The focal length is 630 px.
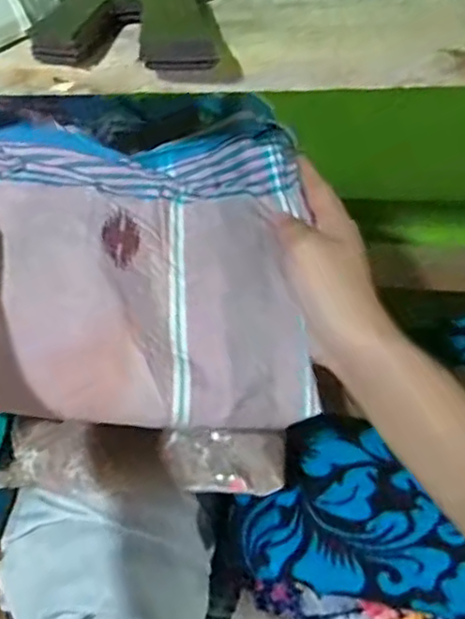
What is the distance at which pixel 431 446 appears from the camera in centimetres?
34.9

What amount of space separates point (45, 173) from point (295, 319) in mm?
187

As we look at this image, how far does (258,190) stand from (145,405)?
0.163m

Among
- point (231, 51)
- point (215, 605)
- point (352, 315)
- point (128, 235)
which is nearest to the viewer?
point (231, 51)

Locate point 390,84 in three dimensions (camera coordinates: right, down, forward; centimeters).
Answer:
(7.3, -10.7, 30.8)

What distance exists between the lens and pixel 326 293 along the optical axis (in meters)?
0.361

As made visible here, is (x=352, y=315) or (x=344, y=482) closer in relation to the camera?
(x=352, y=315)

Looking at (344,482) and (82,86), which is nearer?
(82,86)

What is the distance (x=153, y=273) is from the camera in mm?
394

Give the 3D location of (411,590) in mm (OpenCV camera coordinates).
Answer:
(116, 187, 458)

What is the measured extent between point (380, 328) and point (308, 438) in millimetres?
193

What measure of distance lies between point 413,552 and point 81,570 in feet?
0.792

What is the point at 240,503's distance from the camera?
51.8 cm

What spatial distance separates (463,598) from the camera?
0.455 m

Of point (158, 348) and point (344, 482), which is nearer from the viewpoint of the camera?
point (158, 348)

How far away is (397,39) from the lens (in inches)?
12.61

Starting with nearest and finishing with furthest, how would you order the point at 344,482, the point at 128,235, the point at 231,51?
the point at 231,51 < the point at 128,235 < the point at 344,482

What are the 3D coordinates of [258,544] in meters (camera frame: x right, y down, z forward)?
(0.016, 0.176, 0.495)

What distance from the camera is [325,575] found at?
0.472 metres

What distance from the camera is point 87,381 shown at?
1.174 feet

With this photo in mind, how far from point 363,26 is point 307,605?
397 mm

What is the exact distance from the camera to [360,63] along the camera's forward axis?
310 millimetres

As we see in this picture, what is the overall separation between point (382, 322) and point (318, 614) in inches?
9.94
